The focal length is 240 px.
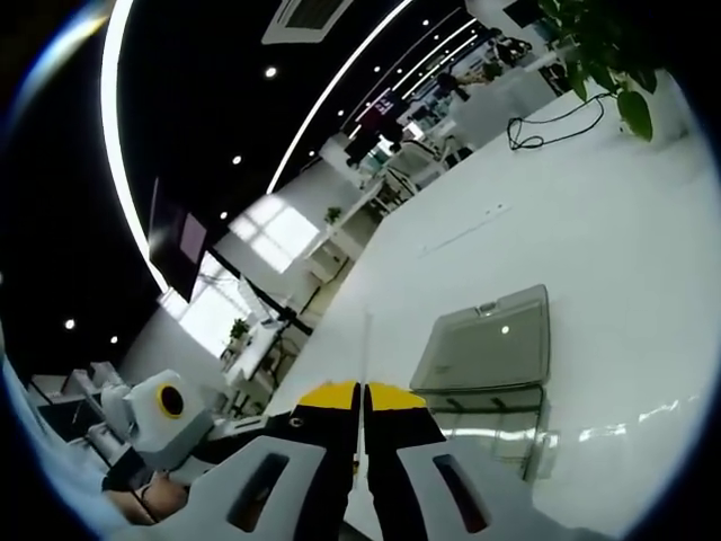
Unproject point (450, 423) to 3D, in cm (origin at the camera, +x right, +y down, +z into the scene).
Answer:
(9.8, 16.2, 21.5)

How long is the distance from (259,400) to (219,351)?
5.689 ft

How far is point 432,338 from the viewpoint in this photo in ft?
0.987

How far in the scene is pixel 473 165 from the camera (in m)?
0.747

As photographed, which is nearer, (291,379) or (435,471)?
(435,471)

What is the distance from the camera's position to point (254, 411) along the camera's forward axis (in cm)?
292.6

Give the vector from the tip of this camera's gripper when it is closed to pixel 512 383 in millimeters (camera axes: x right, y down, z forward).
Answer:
(122, 28, 31)

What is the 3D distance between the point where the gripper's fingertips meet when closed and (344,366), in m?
0.399

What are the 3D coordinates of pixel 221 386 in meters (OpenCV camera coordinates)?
(-2.689, 2.105, 3.662)

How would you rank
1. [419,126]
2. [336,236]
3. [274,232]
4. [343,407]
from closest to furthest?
[343,407] → [419,126] → [336,236] → [274,232]

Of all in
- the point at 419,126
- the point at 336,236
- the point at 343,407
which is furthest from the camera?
the point at 336,236

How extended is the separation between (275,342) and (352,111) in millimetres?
5520

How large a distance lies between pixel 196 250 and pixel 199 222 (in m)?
0.144

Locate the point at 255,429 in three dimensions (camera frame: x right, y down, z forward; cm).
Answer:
(-8.3, 12.0, 14.4)

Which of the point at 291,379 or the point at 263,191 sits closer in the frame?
the point at 291,379

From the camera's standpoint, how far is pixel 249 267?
4582 mm

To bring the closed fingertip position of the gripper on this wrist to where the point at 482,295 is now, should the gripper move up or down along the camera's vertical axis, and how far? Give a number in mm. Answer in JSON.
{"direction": "up", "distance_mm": 33}

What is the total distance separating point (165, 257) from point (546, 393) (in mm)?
1349

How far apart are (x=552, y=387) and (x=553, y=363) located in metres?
0.025

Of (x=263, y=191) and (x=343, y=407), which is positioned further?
(x=263, y=191)

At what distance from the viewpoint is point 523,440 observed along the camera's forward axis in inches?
5.33

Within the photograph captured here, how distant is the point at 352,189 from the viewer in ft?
18.682

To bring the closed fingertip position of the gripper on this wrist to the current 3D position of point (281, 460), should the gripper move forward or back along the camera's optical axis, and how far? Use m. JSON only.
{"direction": "back", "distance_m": 0.075}

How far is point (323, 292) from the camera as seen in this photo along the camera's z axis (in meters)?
4.715

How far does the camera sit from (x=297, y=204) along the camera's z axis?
533.8 cm

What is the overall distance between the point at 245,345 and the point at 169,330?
2.317 metres

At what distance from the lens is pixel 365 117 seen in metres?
2.281
